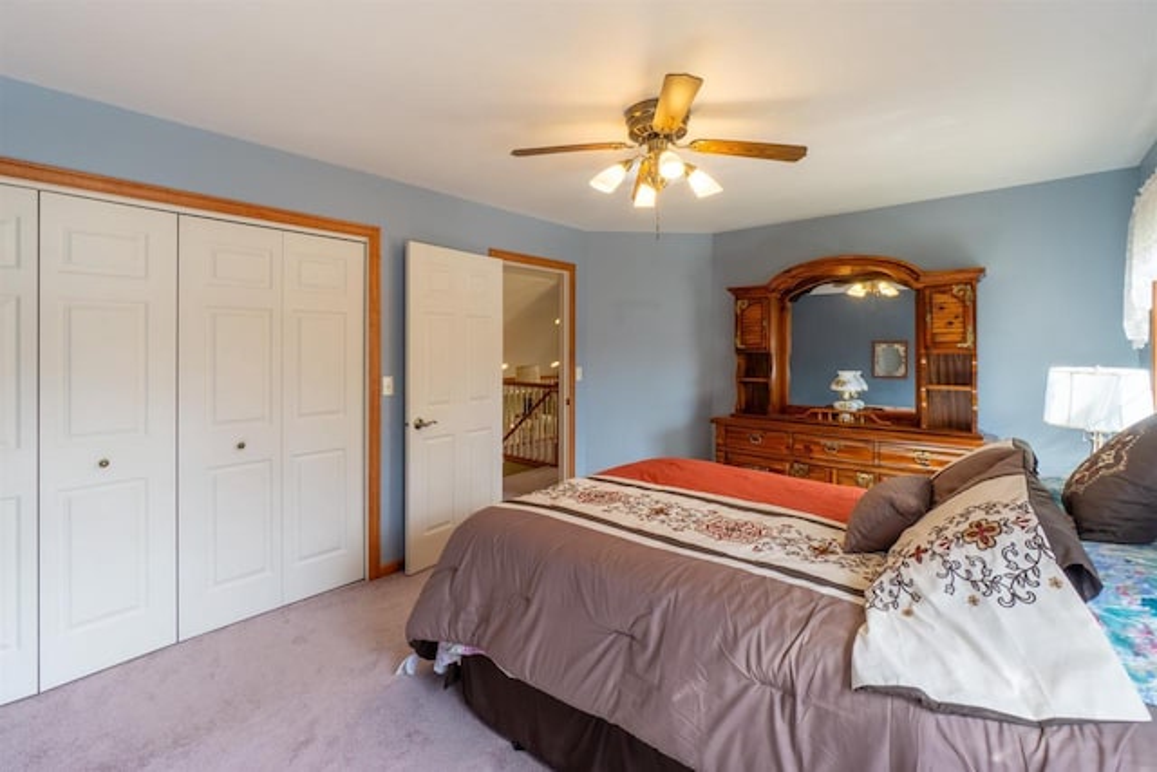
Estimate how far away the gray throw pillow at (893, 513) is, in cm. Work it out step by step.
Endpoints: (846, 551), (924, 475)
True span ≈ 31.7 cm
Apparent span = sqrt((924 - 846)^2 + (551 - 475)^2) = 109 px
Focal length ≈ 550 px
Distance from the camera = focal length * true span / apparent span = 550 * 31.7 / 109 = 160.0 cm
